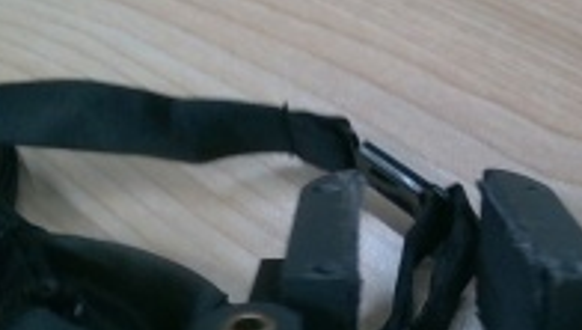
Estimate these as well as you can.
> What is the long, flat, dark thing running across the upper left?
It looks like a black fabric strap.
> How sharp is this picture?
Rather blurry and low in detail.
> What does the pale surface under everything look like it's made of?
It looks like light wood, or something with a wood-grain finish.
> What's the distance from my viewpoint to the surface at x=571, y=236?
Maybe 7.3 centimetres.
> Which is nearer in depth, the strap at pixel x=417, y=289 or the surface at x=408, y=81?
The closer one is the strap at pixel x=417, y=289.
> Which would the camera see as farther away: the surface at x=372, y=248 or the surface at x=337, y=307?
The surface at x=372, y=248 is further.
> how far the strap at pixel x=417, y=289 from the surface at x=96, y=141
Roughly 7.2 centimetres.
